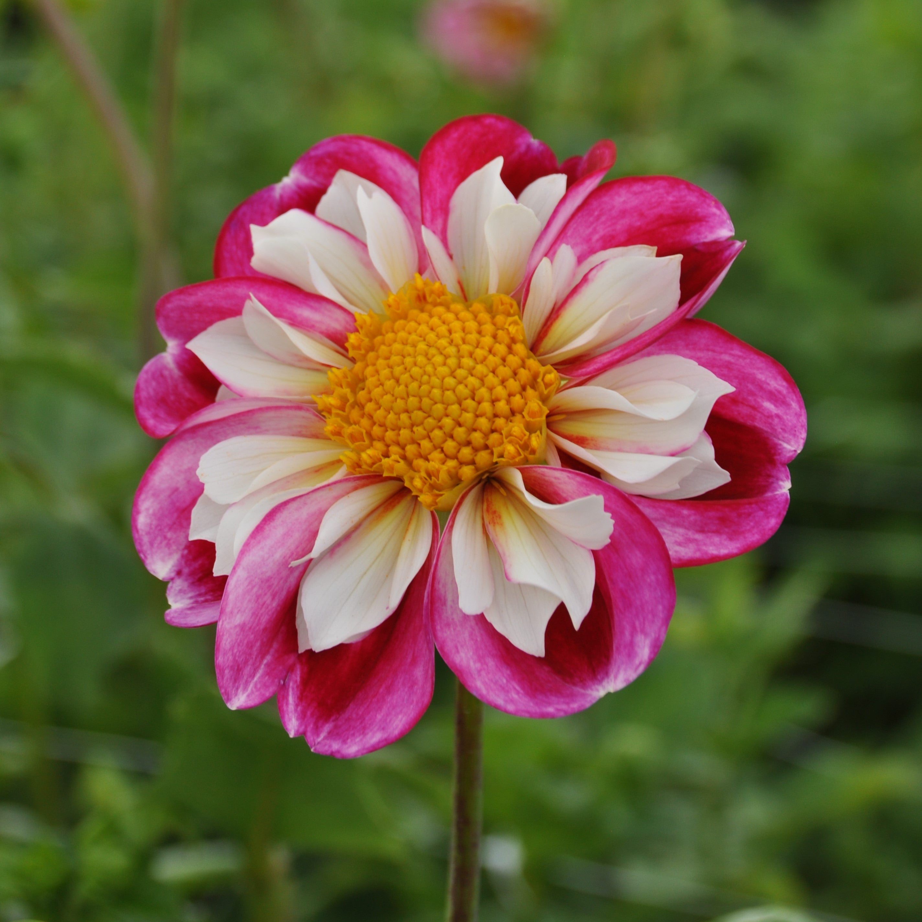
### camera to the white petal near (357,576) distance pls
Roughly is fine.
19 cm

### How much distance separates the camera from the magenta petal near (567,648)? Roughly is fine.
19 cm

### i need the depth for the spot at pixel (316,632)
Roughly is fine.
19 cm

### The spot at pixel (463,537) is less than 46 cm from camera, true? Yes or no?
yes

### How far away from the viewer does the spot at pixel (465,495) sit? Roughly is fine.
20 cm

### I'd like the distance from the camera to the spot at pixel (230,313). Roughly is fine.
21 cm

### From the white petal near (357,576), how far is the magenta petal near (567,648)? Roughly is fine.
3 cm

